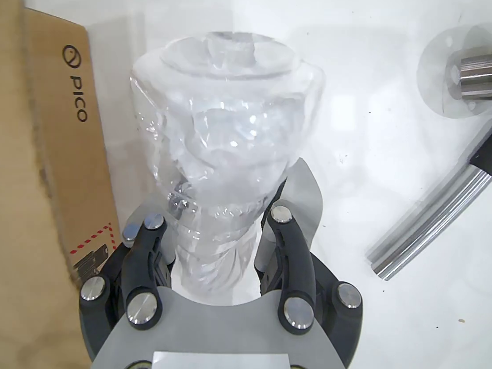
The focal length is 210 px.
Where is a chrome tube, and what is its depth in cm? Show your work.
Position in the image: (420, 240)
Edges: (422, 212), (440, 232)
Size in pixels = √((440 - 422)² + (232 - 212)²) = 27 px
Real size ≈ 1.8 cm
Depth = focal length · real size / size in pixels = 210 · 1.8 / 27 = 14.0 cm
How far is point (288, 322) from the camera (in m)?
0.056
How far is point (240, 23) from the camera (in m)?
0.149
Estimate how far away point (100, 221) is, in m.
0.203
